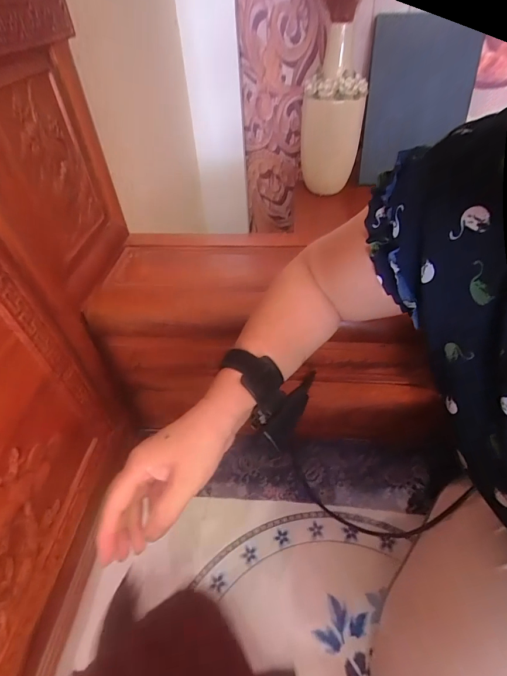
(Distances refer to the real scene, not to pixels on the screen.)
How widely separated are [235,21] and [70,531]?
133.4 centimetres

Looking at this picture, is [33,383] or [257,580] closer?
[33,383]

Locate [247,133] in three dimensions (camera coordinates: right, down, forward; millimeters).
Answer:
(-23, -748, 1377)

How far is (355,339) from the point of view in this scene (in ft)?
1.482

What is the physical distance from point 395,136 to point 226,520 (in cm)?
132.7

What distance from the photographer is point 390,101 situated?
1212mm

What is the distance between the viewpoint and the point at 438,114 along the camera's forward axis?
53.84 inches

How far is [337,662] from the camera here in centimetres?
39.8

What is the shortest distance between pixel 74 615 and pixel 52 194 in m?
0.455

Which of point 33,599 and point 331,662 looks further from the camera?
point 331,662

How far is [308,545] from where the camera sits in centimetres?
48.2

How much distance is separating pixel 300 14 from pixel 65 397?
1.389m

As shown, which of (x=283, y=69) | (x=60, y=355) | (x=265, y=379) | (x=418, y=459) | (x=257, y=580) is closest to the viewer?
(x=265, y=379)

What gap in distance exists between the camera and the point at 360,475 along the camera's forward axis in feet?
1.792

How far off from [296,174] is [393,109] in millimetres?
387

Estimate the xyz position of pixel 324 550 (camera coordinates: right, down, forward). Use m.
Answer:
(0.090, 0.271, 0.478)

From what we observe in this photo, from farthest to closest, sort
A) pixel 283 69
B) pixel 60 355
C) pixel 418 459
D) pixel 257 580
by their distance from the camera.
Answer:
pixel 283 69
pixel 418 459
pixel 257 580
pixel 60 355

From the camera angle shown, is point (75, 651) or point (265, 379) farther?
point (75, 651)

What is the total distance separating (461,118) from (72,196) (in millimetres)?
1575

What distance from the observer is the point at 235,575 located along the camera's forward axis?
1.509ft

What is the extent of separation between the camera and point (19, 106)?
1.179 feet

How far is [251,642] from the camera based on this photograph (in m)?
0.413

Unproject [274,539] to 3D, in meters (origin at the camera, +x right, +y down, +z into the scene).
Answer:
(0.028, 0.262, 0.489)
